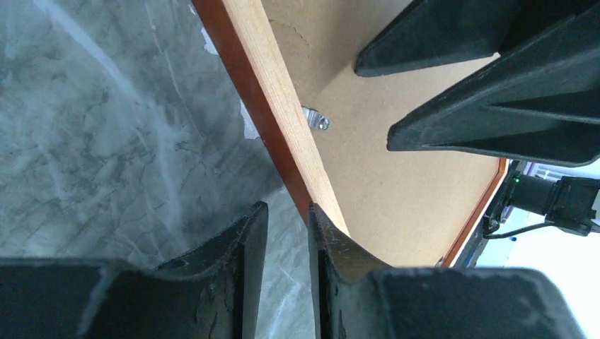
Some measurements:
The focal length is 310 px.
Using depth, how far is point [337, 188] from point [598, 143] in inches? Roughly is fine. It comes to 4 inches.
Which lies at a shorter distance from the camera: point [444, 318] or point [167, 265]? Point [444, 318].
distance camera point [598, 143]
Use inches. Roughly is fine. Its depth is about 5 inches.
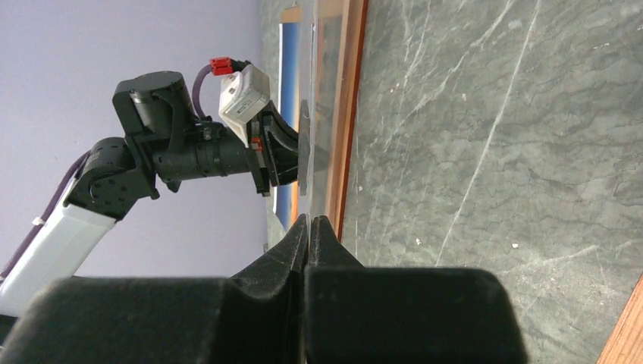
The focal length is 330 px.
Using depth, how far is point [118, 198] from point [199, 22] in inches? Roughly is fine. It comes to 23 inches.
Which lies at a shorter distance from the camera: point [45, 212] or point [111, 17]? Point [45, 212].
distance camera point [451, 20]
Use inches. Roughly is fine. Its depth is about 10 inches.
